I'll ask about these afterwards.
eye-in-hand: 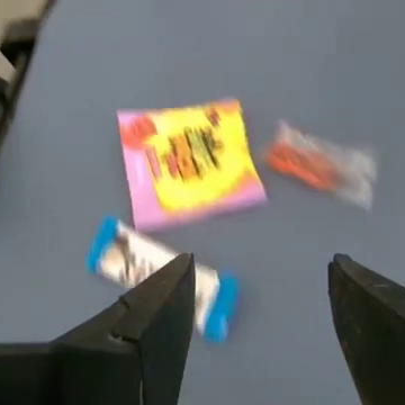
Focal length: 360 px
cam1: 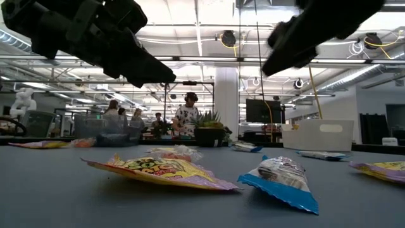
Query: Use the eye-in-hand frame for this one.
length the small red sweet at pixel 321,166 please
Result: around 2.7 inches
